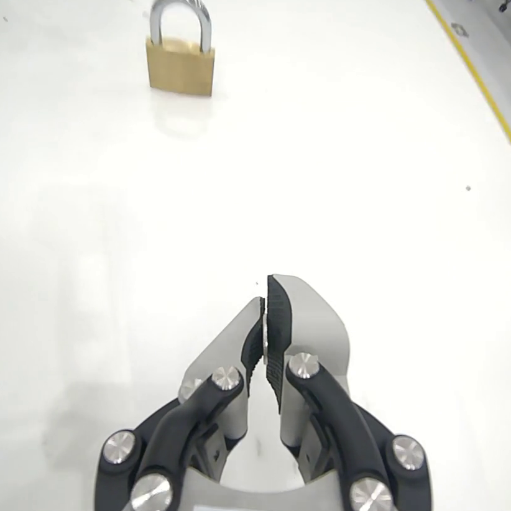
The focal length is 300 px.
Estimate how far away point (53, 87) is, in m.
0.195
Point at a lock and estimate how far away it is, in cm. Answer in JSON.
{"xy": [179, 70], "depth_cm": 19.9}
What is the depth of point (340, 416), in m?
0.073
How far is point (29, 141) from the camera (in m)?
0.180
